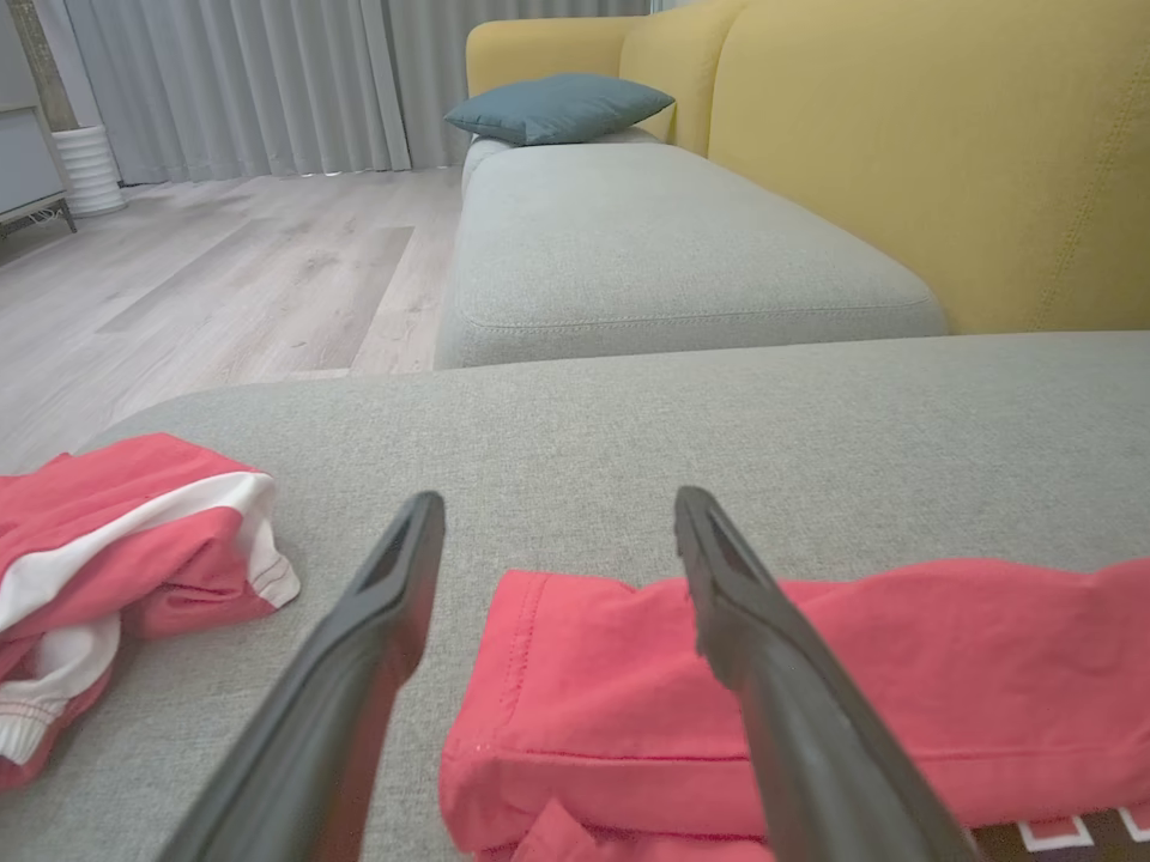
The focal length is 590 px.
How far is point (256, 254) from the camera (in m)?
2.03
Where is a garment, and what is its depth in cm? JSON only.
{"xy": [74, 552], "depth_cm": 19.5}
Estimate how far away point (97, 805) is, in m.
0.18
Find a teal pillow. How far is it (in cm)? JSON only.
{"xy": [564, 109], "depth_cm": 150.8}
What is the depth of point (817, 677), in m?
0.07
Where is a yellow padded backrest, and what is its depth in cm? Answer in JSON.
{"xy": [1065, 147], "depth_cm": 52.4}
